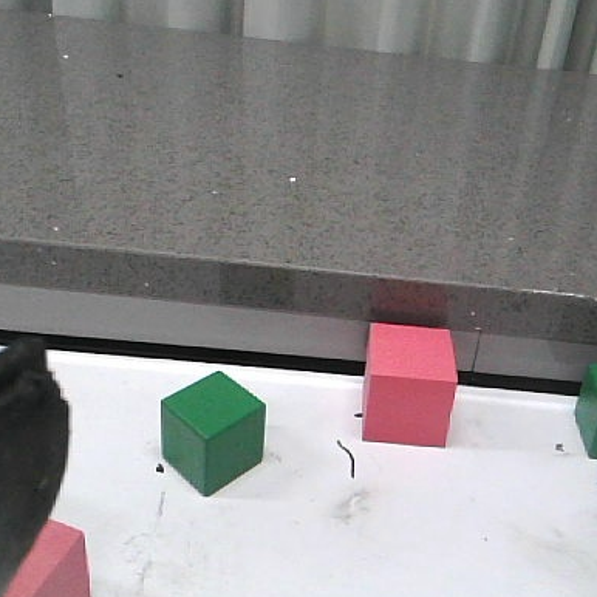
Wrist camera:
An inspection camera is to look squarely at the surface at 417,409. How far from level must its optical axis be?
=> 2 deg.
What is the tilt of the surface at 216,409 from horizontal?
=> 1 deg.
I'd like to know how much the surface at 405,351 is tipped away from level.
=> 0 deg.
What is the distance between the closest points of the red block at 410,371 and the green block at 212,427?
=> 2.7in.
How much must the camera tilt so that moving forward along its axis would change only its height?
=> 56 deg.
